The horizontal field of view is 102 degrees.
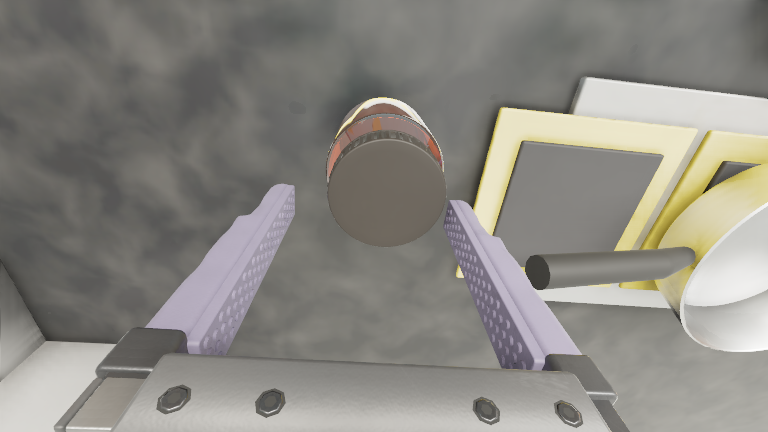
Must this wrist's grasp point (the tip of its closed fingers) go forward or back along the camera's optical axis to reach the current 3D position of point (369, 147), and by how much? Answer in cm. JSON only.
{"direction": "back", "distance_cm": 2.9}

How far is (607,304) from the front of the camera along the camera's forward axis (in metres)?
0.324

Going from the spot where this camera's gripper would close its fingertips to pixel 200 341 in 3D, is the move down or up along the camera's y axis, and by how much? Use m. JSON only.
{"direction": "down", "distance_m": 0.034}

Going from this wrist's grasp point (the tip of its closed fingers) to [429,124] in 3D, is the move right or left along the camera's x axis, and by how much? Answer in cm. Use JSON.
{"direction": "right", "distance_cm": 4.1}

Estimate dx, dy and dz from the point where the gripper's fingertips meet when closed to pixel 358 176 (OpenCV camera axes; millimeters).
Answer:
(-5, -13, -23)

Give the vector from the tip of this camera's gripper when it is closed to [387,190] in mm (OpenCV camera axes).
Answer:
(8, -7, -19)

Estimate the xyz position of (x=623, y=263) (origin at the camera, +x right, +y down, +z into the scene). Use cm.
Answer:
(15.2, 3.0, 19.8)

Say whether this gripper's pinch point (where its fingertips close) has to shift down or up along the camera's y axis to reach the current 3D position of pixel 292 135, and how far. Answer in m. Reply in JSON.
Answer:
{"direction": "up", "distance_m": 0.055}

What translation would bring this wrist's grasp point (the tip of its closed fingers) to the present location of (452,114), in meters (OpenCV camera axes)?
(0.057, -0.070, 0.062)

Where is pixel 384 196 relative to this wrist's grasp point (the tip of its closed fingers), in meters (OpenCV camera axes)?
(0.007, -0.004, -0.018)

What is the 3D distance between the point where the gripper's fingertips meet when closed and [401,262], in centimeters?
13.5

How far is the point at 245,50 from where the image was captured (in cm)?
20.7

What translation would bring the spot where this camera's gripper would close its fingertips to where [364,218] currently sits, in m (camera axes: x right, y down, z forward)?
(-0.003, 0.006, -0.013)

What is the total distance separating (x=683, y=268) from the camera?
22.2 centimetres

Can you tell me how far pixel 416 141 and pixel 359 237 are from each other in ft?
0.183

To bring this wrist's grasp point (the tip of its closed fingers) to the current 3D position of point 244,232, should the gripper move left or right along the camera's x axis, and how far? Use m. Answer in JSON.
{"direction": "left", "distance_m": 0.045}

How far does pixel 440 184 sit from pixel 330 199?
5.3cm

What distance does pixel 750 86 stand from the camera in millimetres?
227

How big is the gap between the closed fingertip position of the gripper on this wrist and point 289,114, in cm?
11.0

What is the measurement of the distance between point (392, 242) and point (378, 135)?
0.180 ft
